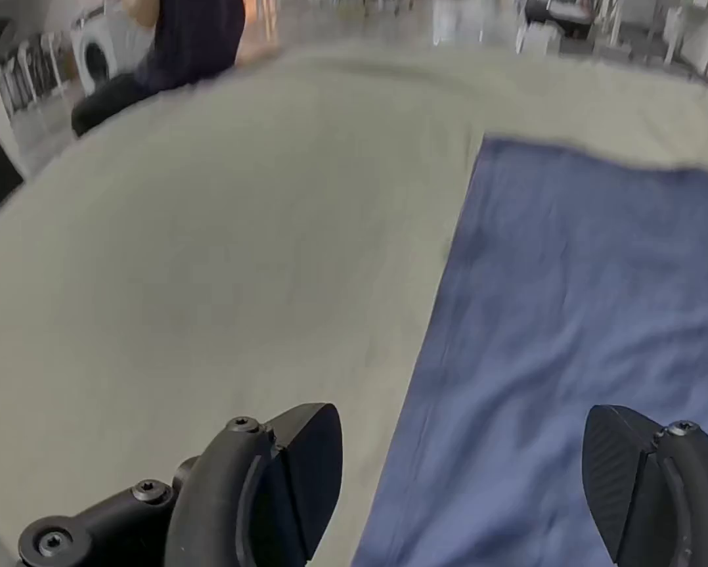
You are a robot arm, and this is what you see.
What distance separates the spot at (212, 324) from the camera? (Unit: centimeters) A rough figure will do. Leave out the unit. 29
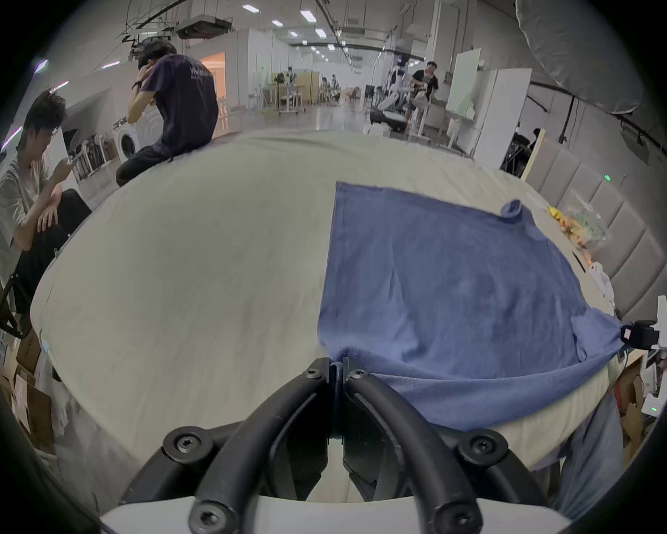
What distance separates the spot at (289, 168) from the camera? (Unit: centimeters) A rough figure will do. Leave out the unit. 48
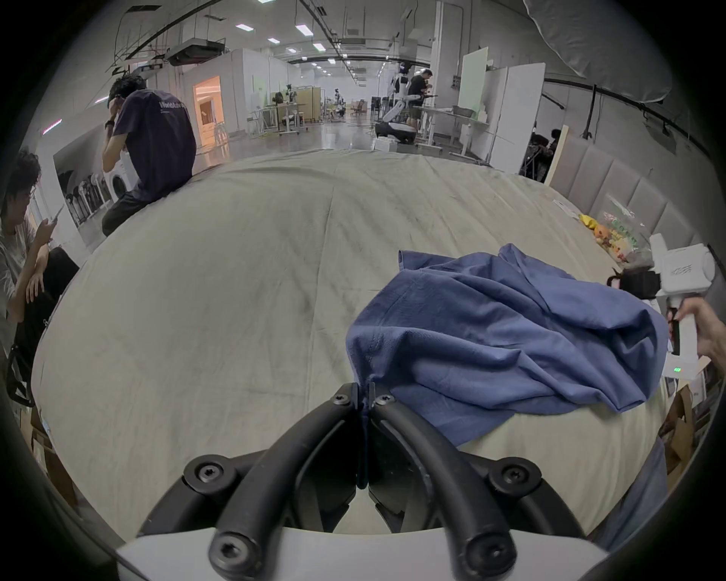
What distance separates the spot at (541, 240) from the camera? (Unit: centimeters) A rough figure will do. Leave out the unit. 38
